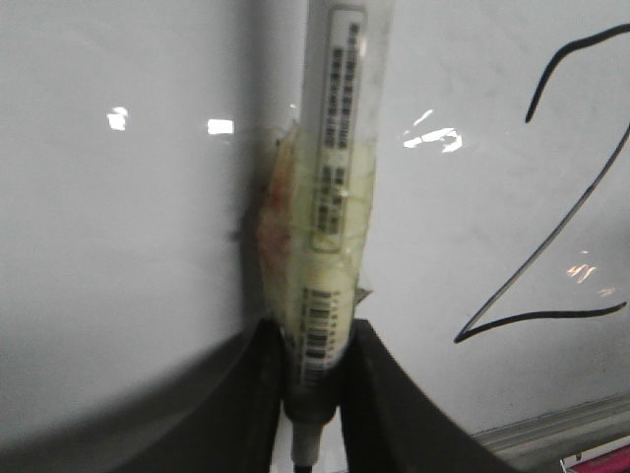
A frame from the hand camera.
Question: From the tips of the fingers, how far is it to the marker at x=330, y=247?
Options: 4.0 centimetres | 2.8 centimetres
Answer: 4.0 centimetres

